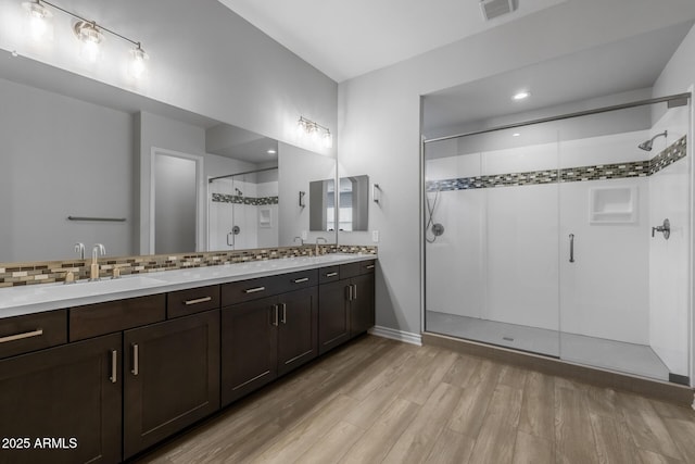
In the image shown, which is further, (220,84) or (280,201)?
(280,201)

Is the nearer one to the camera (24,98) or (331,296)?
(24,98)

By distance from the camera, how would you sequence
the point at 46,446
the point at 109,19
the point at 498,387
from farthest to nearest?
the point at 498,387 → the point at 109,19 → the point at 46,446

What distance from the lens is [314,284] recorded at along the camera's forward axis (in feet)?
8.14

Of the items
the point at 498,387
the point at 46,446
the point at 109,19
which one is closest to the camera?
the point at 46,446

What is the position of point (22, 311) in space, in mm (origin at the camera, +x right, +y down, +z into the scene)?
(-1174, 286, 1074)

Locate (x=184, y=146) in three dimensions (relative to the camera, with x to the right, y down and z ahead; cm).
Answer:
(-124, -65, 225)

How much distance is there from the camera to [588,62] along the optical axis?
251 centimetres

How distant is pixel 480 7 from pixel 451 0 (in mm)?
259

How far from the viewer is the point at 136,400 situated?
1389 millimetres

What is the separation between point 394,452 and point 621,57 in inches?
132

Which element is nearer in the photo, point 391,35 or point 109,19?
point 109,19

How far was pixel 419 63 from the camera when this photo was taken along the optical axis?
312cm

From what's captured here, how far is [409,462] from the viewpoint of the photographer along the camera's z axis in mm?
1477

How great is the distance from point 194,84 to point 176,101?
0.73 feet

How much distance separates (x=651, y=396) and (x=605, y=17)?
277 cm

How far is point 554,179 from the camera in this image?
3014 millimetres

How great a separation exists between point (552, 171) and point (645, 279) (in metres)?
1.23

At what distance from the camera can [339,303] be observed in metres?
2.79

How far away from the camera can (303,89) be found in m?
3.25

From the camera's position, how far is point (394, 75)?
3.28 metres

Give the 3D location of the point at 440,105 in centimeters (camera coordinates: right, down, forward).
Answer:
(107, -145, 342)

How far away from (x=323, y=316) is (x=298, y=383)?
0.55 m
